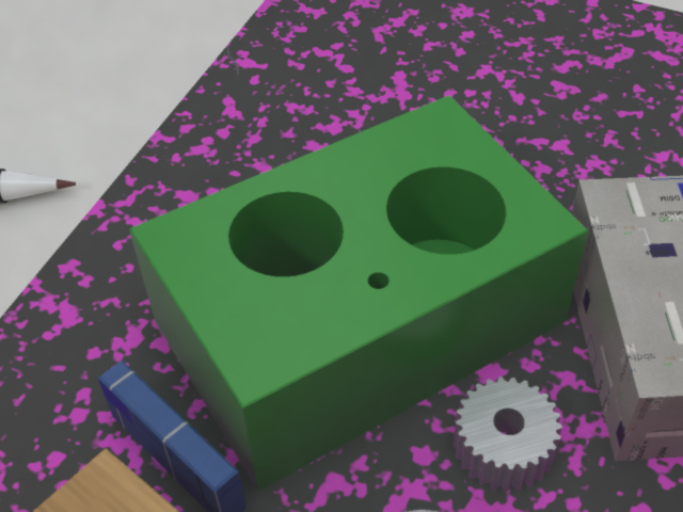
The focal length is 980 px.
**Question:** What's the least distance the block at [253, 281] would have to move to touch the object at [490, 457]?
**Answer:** approximately 1.1 centimetres

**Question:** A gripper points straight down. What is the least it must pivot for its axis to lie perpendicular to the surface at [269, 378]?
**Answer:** approximately 0°

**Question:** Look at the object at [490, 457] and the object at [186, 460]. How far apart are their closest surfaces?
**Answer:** approximately 6.7 centimetres

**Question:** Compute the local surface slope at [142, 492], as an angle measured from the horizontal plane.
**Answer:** approximately 0°

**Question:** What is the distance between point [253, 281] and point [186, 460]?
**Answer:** approximately 5.5 centimetres

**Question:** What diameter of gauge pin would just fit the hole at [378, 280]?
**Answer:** approximately 0.7 centimetres

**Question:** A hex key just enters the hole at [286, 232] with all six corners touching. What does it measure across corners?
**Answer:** approximately 3.6 centimetres

